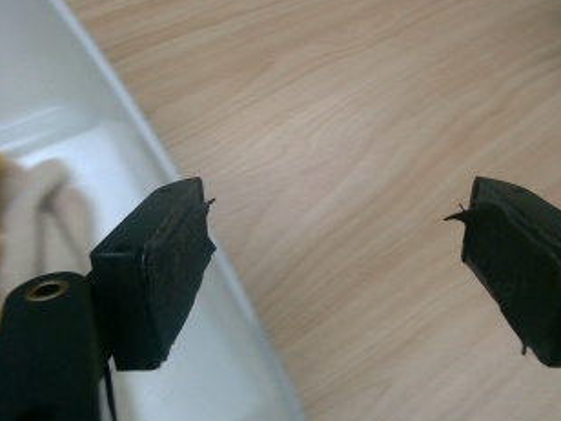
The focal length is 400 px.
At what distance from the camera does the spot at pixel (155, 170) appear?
10.4 in.

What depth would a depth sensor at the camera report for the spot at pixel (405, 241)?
10.1 in.

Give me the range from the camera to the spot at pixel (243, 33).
12.5 in.

